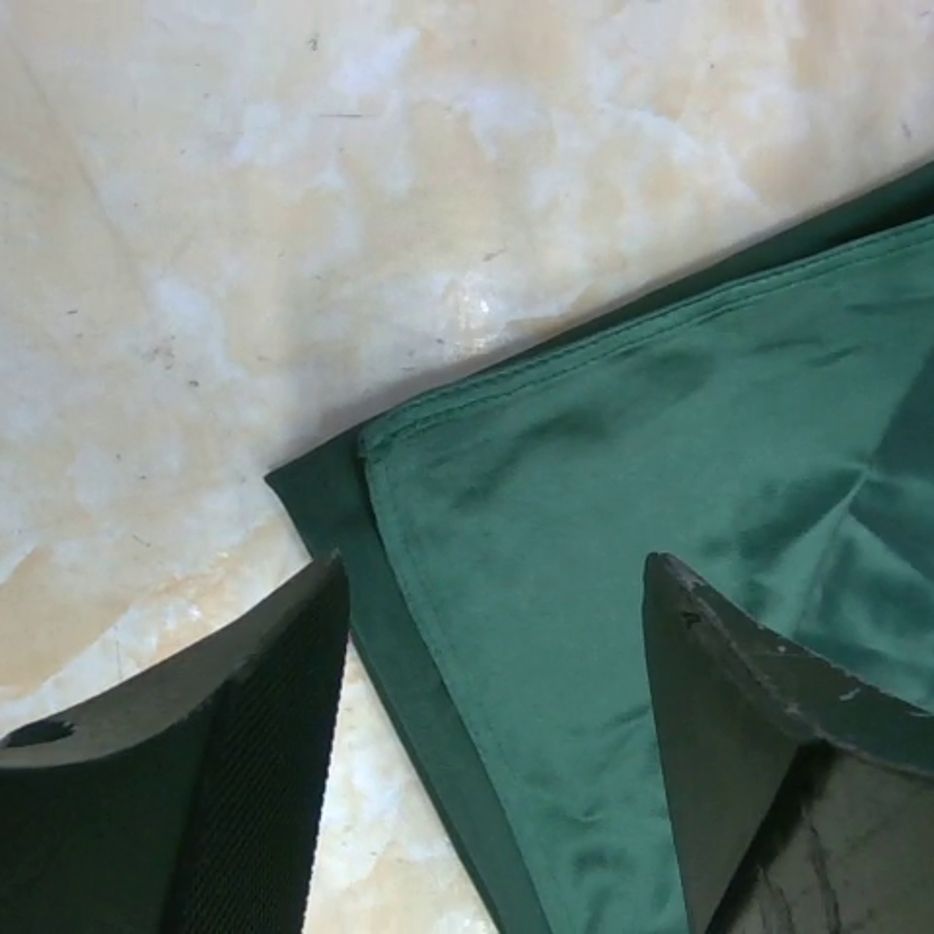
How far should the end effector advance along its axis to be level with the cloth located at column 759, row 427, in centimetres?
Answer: roughly 9.0 centimetres
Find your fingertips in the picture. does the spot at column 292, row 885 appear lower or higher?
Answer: lower
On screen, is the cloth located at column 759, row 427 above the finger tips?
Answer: yes
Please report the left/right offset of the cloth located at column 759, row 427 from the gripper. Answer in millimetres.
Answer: right by 78 millimetres
